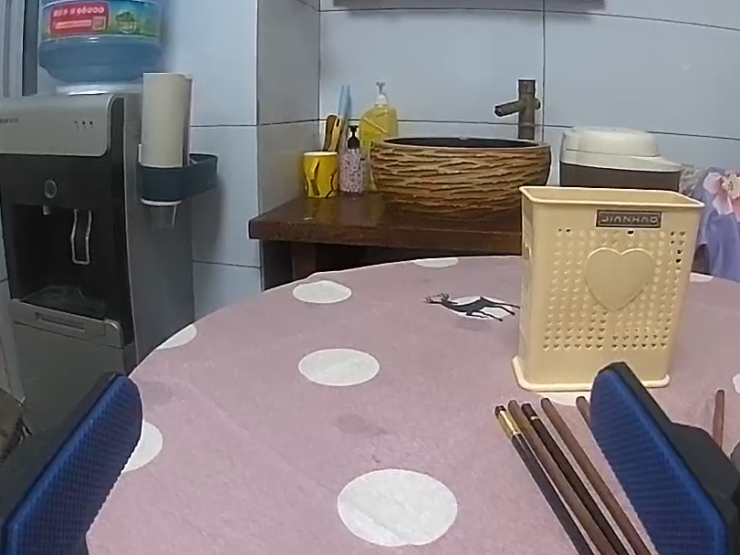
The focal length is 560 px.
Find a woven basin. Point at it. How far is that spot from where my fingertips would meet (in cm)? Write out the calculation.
Where the fingertips would meet: pixel (364, 358), depth ≈ 13.1 cm
Woven basin: pixel (442, 173), depth ≈ 102.1 cm
Forward = object depth - fingertip depth = 102.1 - 13.1 = 89.0 cm
Right of the fingertips ≈ 14.3 cm
Down from the fingertips ≈ -10.6 cm
Distance = sqrt(forward^2 + right^2 + down^2) = sqrt(89.0^2 + 14.3^2 + (-10.6)^2) = 90.8 cm
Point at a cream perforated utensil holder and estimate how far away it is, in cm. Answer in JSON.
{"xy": [604, 256], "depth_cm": 39.0}
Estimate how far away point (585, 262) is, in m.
0.394
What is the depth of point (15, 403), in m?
0.557
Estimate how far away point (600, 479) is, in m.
0.293
